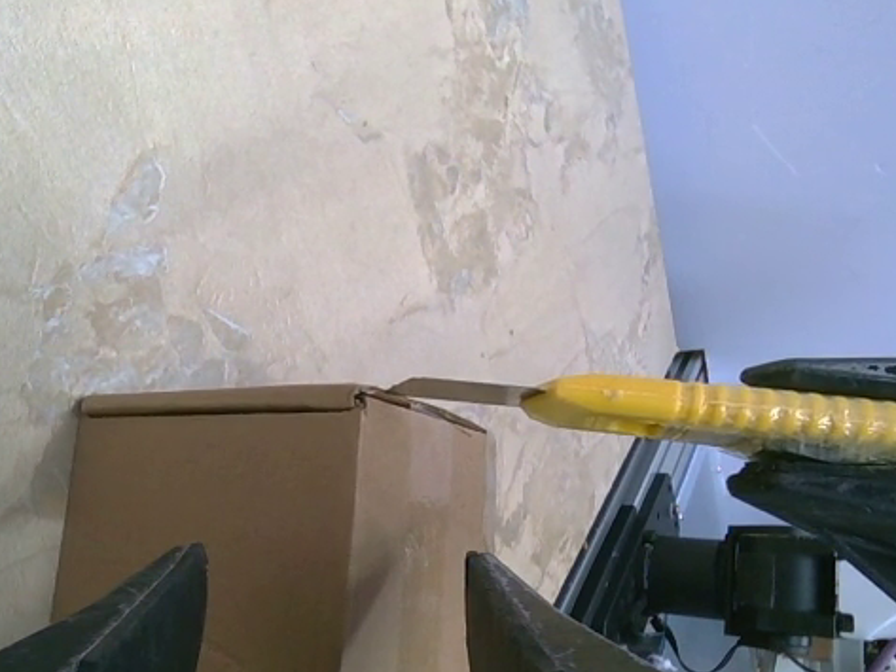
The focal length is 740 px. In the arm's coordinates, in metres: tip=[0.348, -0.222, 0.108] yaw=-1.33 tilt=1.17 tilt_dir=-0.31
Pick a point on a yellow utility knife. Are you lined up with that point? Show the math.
Yellow utility knife: at (851, 430)
Spot straight below the gripper: (299, 560)
Error right in the picture ≈ 0.039 m
Error up in the picture ≈ 0.025 m
Picture right, in the arm's axes = (cos(yaw), sin(yaw)) = (cos(-1.33), sin(-1.33)) = (0.238, -0.971)
Picture up, in the arm's axes = (-sin(yaw), cos(yaw)) = (0.971, 0.238)
Move = error right × picture right + error up × picture up = 0.039 × (0.238, -0.971) + 0.025 × (0.971, 0.238) = (0.034, -0.032) m
Target = tip + move = (0.348, -0.222) + (0.034, -0.032) = (0.382, -0.254) m
Length of the move = √(0.034² + (-0.032)²) = 0.047 m
Lined up (within 0.02 m)? 0.047 ≥ 0.02, so no
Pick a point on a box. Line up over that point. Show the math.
Box: at (334, 500)
Spot straight below the gripper: (299, 560)
Error right in the picture ≈ 0.004 m
Error up in the picture ≈ 0.012 m
Picture right, in the arm's axes = (cos(yaw), sin(yaw)) = (cos(-1.33), sin(-1.33)) = (0.238, -0.971)
Picture up, in the arm's axes = (-sin(yaw), cos(yaw)) = (0.971, 0.238)
Move = error right × picture right + error up × picture up = 0.004 × (0.238, -0.971) + 0.012 × (0.971, 0.238) = (0.013, -0.001) m
Target = tip + move = (0.348, -0.222) + (0.013, -0.001) = (0.361, -0.223) m
Length of the move = √(0.013² + (-0.001)²) = 0.013 m
Lined up before the move (within 0.02 m)? 0.013 < 0.02, so yes
